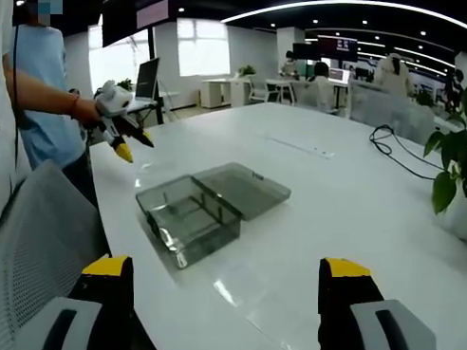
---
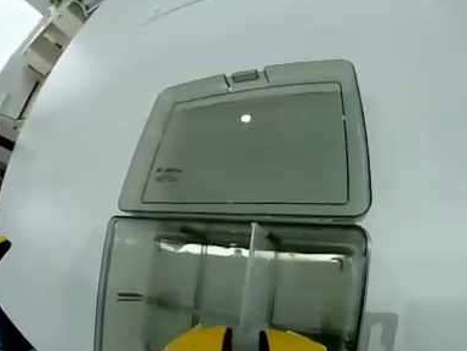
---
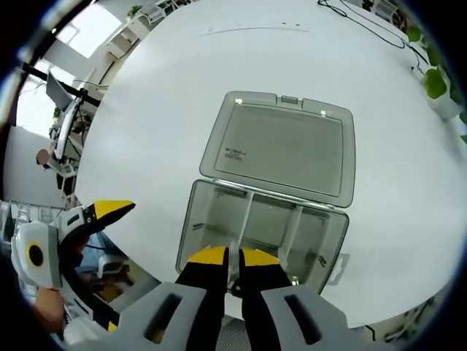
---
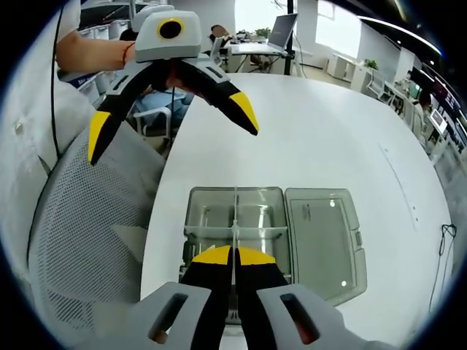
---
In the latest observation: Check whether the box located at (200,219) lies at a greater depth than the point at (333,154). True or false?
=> False.
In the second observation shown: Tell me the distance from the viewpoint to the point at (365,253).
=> 10 centimeters.
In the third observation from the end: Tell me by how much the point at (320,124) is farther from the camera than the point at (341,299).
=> 3 centimeters.
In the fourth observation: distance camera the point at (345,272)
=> 13 centimeters.
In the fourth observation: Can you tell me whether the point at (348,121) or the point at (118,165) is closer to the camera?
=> The point at (118,165).
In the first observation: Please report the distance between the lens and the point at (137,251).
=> 27 centimeters.
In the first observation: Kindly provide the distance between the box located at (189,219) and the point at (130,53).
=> 520 centimeters.
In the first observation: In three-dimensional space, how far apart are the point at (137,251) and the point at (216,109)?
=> 481 centimeters.
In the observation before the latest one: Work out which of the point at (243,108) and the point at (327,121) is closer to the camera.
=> The point at (327,121).
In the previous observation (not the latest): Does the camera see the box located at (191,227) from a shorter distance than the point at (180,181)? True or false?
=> True.
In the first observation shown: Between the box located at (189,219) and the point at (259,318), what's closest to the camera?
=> The point at (259,318).
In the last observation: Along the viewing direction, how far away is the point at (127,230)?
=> 19 centimeters.
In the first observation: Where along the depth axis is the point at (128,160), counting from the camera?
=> 39 centimeters.
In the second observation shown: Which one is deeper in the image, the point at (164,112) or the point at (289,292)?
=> The point at (164,112).
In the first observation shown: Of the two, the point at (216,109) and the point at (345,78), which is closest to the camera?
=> The point at (345,78).
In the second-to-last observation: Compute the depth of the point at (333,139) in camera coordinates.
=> 14 centimeters.
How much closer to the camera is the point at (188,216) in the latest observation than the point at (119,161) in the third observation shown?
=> 10 centimeters.
